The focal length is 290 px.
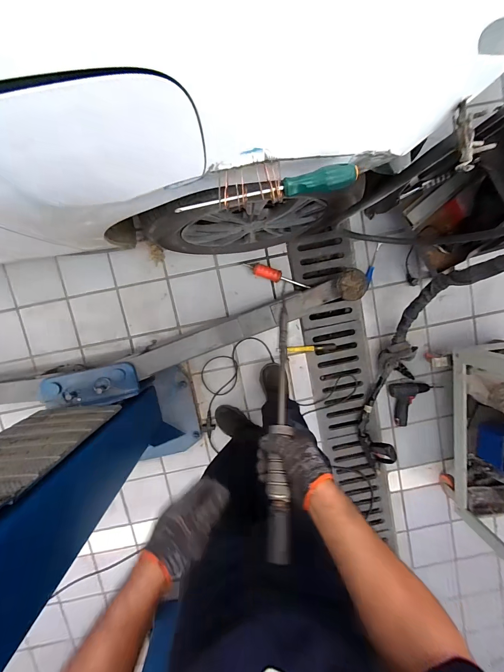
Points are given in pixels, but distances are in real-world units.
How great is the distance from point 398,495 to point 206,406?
100.2 cm

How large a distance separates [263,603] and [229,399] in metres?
0.77

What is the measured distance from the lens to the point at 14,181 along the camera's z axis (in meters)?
0.39

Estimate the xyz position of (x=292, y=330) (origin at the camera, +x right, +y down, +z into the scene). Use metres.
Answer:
(0.171, -0.023, 1.215)

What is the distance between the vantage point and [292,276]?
1245 mm

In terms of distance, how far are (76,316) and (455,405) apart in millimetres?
1580

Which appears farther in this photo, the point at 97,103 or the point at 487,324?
the point at 487,324

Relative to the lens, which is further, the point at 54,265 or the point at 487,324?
the point at 487,324

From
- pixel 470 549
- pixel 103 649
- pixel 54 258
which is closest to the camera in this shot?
pixel 103 649

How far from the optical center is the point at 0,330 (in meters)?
1.20

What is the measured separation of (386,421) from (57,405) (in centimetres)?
130.5

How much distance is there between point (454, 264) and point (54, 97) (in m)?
1.25

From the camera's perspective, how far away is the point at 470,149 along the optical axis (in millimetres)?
383

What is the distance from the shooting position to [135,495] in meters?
1.23

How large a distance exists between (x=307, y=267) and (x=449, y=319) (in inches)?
26.20

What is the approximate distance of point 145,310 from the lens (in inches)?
47.06

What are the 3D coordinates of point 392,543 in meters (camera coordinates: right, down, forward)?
(0.665, 0.982, 1.359)

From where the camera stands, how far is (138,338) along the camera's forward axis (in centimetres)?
120.8

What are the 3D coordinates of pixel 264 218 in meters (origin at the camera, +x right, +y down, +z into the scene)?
(0.035, -0.333, 0.819)

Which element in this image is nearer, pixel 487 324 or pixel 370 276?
pixel 370 276

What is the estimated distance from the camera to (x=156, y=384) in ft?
3.94

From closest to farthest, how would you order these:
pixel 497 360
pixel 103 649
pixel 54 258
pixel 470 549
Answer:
pixel 103 649, pixel 497 360, pixel 54 258, pixel 470 549

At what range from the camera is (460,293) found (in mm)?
1208
